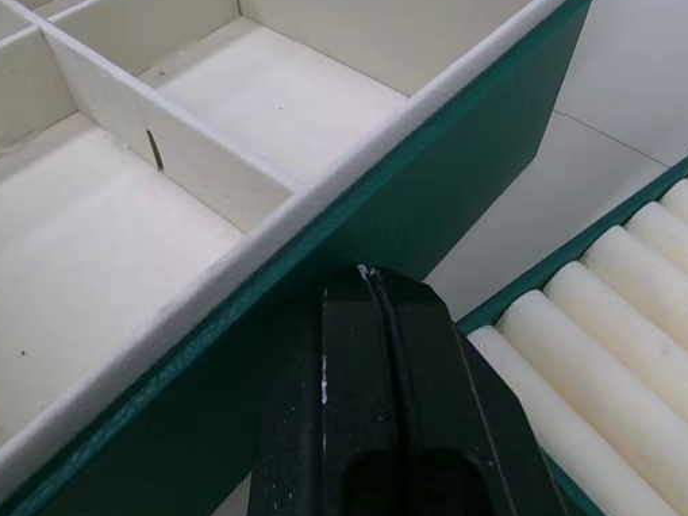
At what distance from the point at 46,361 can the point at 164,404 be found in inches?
3.15

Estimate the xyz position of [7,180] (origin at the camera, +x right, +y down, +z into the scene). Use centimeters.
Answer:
(-10.9, -2.5, 16.5)

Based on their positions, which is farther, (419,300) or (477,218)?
(477,218)

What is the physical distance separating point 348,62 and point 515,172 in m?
0.076

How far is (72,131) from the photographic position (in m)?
0.177

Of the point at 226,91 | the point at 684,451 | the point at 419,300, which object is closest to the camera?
the point at 419,300

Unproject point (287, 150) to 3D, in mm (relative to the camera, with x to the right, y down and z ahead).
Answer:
(-18, -34, 165)

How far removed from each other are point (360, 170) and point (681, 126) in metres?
0.138

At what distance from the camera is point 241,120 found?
0.574 feet

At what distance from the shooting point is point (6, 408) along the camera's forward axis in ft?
0.419

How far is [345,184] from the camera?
0.088 meters

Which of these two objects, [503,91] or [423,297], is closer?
[423,297]

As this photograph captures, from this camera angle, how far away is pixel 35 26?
153 millimetres

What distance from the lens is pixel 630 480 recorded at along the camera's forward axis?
99 mm

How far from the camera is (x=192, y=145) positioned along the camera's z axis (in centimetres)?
14.3

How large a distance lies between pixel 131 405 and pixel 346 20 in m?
0.149

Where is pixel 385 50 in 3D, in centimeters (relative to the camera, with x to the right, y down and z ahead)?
(1.4, -7.0, 17.6)

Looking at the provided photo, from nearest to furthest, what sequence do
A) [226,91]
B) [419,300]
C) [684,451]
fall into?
[419,300], [684,451], [226,91]

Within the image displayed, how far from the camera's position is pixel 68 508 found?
7.0 cm

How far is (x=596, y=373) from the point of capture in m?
0.109

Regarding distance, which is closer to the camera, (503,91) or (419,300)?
(419,300)

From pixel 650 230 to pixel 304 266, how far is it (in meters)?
0.093

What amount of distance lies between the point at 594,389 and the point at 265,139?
11.6 centimetres
